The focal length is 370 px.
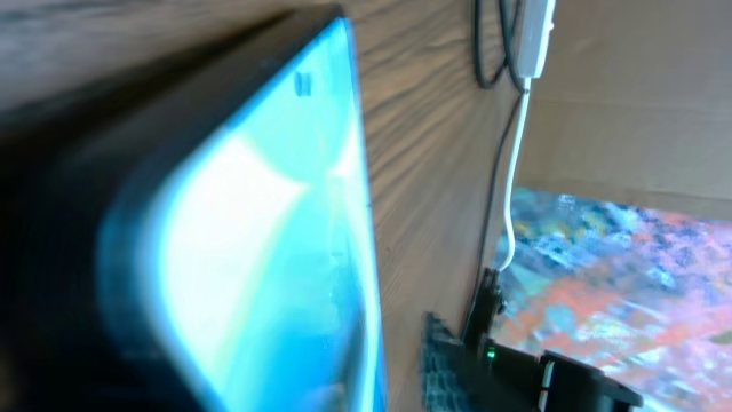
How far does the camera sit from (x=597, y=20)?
2.227ft

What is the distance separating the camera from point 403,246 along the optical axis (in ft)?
0.553

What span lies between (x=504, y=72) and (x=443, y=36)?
215mm

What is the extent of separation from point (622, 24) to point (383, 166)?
30.38 inches

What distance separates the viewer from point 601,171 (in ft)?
2.657

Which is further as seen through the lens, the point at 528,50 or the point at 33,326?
the point at 528,50

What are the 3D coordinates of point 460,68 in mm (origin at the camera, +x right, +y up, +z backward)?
(50, 74, -198)

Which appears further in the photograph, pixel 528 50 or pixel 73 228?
pixel 528 50

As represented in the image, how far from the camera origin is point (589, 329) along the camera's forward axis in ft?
3.415

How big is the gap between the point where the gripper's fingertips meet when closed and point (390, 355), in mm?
97

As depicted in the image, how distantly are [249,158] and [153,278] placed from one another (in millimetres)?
25

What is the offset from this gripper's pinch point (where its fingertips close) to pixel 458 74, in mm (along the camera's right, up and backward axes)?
(49, 103, -101)

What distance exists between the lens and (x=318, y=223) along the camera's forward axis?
93mm

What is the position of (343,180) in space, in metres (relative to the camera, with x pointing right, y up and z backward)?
(-0.006, 0.007, -0.102)

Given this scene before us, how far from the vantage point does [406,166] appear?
0.151m

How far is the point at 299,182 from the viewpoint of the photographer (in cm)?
8.1

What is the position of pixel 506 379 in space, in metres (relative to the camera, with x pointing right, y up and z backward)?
(0.152, -0.189, -0.404)

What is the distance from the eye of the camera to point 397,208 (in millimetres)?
151

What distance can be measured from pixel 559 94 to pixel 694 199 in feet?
1.150

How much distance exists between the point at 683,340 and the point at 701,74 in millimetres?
665

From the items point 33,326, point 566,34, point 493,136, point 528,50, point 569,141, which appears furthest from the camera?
point 569,141

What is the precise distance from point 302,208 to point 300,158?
0.039ft

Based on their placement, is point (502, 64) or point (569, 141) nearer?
point (502, 64)

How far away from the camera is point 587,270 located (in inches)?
37.57

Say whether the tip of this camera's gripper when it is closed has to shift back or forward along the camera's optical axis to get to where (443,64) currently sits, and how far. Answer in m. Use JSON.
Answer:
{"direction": "forward", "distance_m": 0.074}

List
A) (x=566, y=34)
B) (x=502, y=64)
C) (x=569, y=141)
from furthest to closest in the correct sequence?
(x=569, y=141) → (x=566, y=34) → (x=502, y=64)

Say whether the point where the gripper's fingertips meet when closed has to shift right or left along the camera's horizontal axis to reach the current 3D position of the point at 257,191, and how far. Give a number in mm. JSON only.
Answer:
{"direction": "left", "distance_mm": 19}
